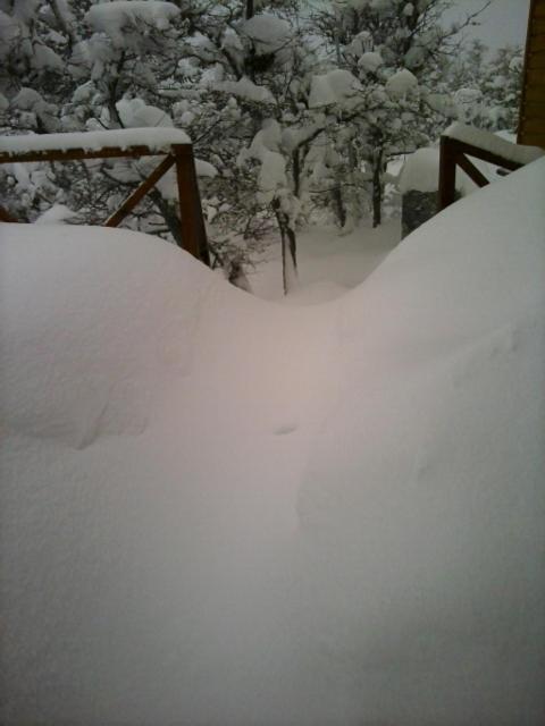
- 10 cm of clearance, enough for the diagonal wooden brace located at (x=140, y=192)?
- Yes
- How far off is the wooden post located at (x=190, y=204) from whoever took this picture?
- 315 cm
